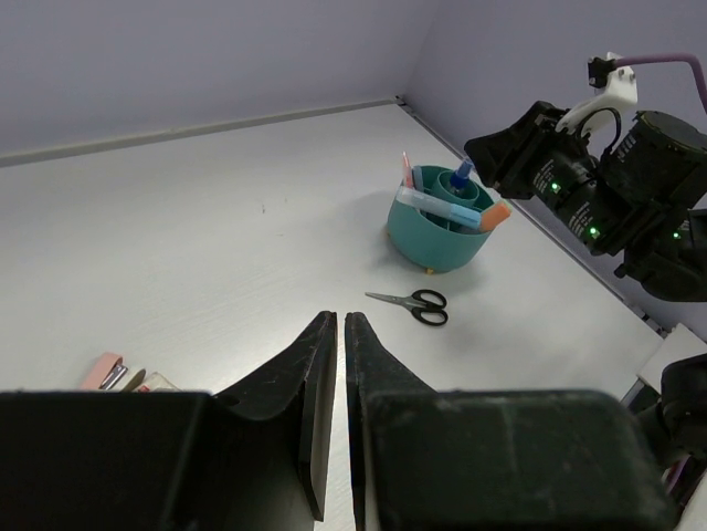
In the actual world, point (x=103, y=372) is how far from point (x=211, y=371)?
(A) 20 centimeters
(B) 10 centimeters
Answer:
(B) 10 centimeters
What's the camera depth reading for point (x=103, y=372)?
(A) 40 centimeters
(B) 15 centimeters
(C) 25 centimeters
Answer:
(A) 40 centimeters
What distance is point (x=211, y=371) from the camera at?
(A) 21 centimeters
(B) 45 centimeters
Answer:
(B) 45 centimeters
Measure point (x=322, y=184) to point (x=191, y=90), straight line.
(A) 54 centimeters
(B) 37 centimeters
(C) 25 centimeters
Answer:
(C) 25 centimeters
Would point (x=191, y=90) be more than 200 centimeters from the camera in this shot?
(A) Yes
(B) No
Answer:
(B) No
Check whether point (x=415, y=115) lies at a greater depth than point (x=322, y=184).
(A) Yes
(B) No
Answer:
(A) Yes
